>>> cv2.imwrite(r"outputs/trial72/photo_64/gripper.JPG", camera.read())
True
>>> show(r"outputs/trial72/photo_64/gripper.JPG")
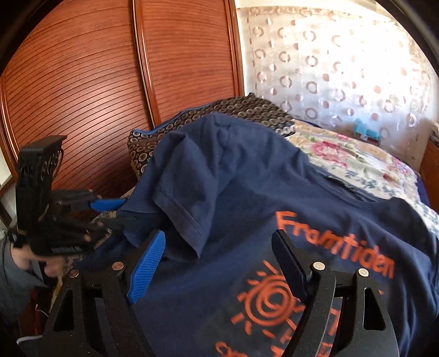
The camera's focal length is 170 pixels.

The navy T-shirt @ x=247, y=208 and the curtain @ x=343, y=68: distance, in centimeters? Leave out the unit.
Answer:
196.3
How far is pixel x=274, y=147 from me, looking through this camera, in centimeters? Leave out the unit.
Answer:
29.3
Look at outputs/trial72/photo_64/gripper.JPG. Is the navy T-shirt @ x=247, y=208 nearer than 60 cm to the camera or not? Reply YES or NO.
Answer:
YES.
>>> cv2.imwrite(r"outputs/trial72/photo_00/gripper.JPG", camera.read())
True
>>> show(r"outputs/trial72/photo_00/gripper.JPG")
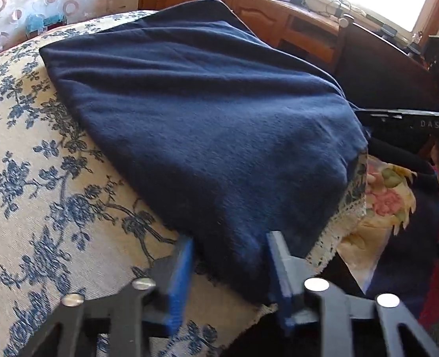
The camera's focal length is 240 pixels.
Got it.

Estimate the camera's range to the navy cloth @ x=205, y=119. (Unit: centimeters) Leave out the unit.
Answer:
16.5
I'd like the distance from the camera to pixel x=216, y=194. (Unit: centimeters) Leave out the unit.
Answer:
12.2
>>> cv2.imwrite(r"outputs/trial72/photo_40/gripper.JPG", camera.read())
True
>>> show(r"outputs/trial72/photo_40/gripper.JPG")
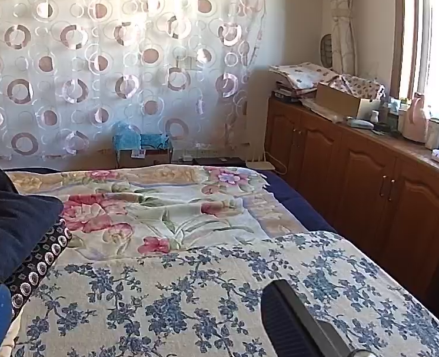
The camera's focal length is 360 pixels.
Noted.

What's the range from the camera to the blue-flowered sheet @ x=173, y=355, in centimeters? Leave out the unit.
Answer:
35.2
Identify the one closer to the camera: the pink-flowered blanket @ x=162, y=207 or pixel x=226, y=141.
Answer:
pink-flowered blanket @ x=162, y=207
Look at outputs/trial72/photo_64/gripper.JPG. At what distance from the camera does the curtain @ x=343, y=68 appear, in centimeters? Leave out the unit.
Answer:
108.2
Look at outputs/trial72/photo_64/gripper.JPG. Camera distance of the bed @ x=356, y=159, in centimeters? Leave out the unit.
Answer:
77.0
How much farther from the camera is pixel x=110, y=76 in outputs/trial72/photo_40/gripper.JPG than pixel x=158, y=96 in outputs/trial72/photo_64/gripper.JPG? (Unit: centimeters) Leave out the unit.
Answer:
128.1
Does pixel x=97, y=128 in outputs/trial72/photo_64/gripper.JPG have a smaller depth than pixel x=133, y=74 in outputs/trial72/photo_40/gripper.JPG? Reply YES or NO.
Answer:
YES.
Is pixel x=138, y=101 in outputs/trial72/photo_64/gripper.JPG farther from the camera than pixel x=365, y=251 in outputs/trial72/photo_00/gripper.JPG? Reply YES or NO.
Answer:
YES.
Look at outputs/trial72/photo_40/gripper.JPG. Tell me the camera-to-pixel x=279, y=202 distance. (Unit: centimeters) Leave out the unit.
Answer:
139.7
